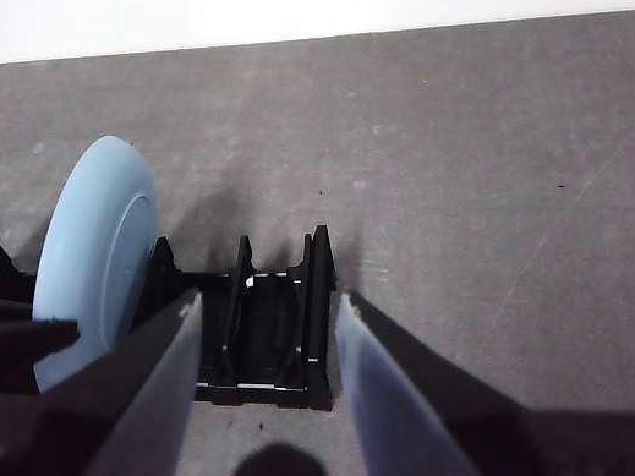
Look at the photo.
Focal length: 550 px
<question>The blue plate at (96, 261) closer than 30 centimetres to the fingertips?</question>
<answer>Yep</answer>
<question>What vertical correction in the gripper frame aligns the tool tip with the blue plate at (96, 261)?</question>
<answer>Down: 8.5 centimetres</answer>
